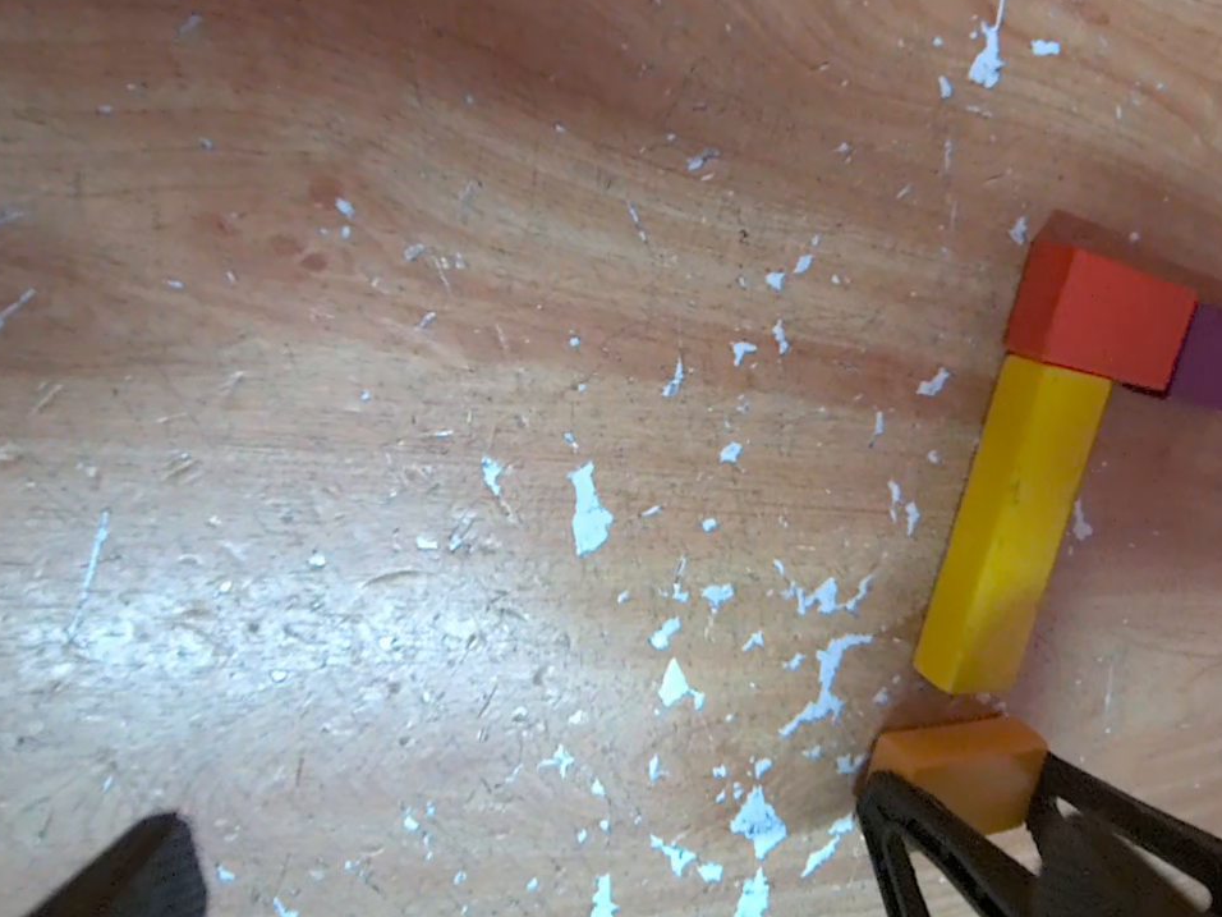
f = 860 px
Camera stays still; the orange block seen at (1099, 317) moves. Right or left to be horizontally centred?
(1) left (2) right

1

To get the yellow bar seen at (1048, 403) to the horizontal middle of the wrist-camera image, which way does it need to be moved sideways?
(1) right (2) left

2

